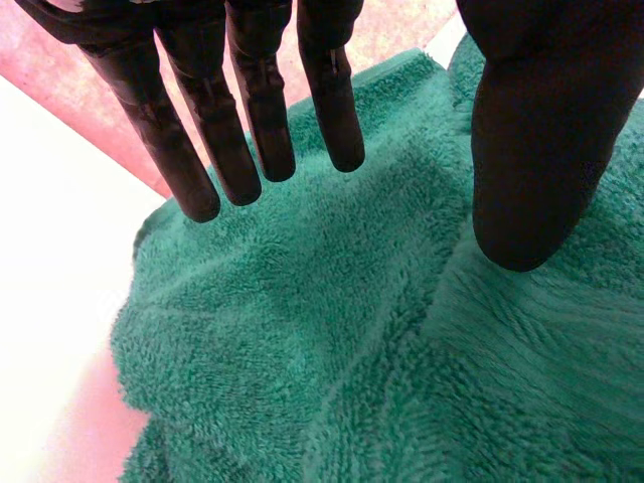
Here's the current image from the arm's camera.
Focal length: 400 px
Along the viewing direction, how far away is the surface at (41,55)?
About 400 mm.

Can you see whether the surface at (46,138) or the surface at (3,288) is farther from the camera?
The surface at (46,138).

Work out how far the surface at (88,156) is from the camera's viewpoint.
About 406 mm.

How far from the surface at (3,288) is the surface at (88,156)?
About 158 mm.

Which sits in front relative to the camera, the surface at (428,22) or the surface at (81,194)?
The surface at (81,194).

